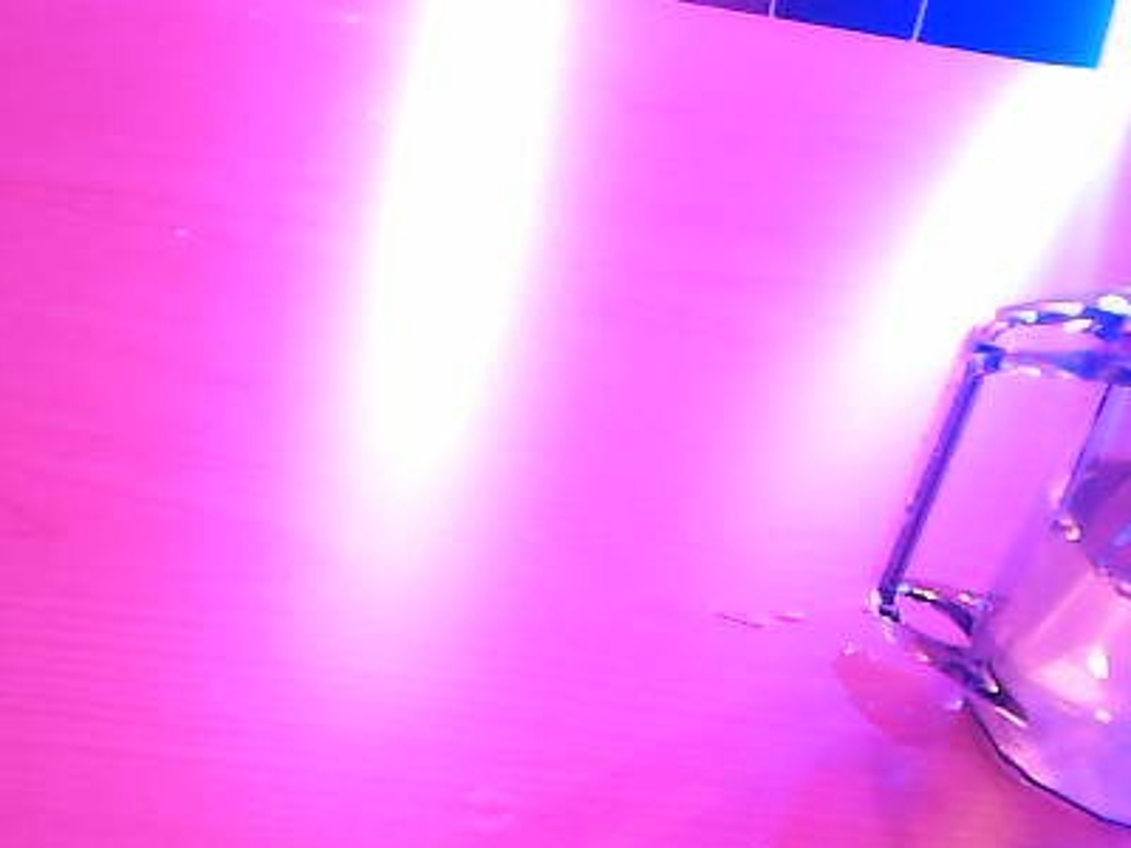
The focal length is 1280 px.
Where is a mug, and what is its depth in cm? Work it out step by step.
Pixel: (1106, 660)
Endpoints: (1070, 301), (1070, 798)
Apparent span = 798 − 301 = 497 px
Real span ≈ 11.1 cm
Distance from the camera = focal length × real span ÷ apparent span = 1280 × 11.1 ÷ 497 = 28.6 cm
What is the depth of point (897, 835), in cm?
28.3
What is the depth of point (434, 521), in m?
0.349
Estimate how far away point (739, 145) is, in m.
0.621
